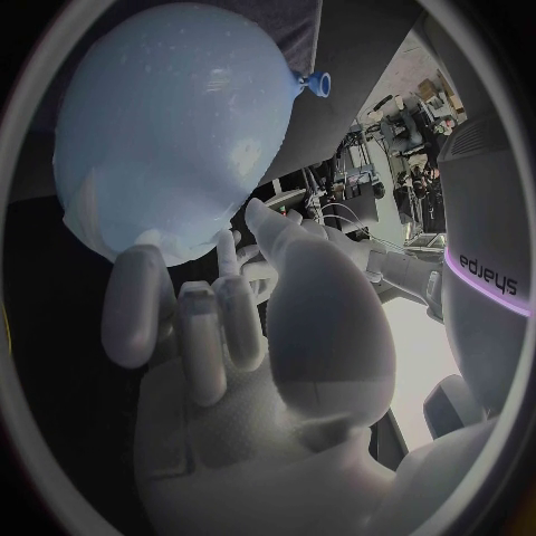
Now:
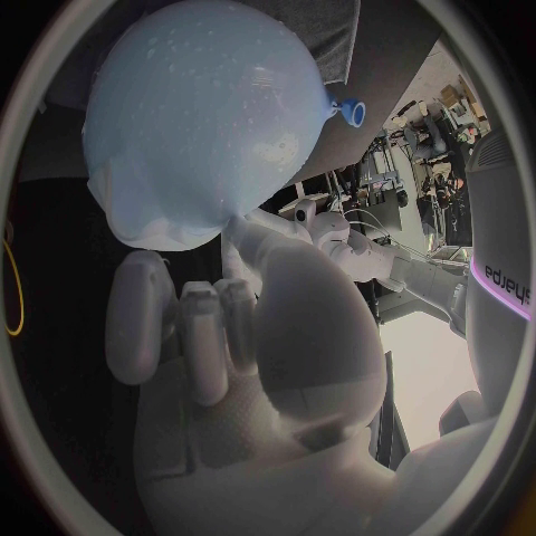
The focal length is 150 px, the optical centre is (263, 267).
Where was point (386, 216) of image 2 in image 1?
[362, 208]
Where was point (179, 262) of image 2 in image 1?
hidden
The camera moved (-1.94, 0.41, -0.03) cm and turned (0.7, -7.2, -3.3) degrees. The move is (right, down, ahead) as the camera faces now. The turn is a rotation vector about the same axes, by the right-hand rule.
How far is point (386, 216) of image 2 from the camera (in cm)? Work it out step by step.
In image 1: (362, 208)
Lens distortion: too large to triangulate
Depth by eye ≈ 110.3 cm
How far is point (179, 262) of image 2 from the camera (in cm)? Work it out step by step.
In image 1: hidden, so can't triangulate
Depth by eye ≈ 70.0 cm
